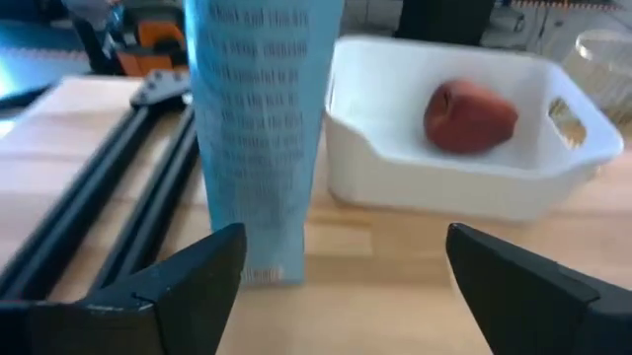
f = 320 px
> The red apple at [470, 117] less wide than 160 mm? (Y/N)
Y
